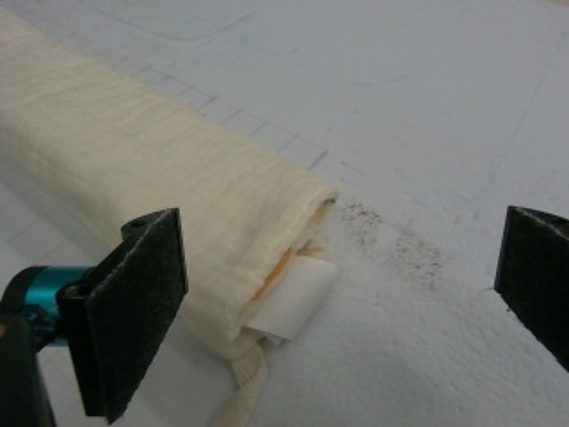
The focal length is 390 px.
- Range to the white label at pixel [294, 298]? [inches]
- Approx. 5.4 in
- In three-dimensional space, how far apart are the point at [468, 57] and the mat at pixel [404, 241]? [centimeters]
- Approx. 16.4 cm
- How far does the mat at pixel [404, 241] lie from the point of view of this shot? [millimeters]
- Approx. 160 mm
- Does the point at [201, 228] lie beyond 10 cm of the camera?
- Yes
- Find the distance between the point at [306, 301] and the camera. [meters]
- Approx. 0.139 m
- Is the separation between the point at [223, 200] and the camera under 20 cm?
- Yes
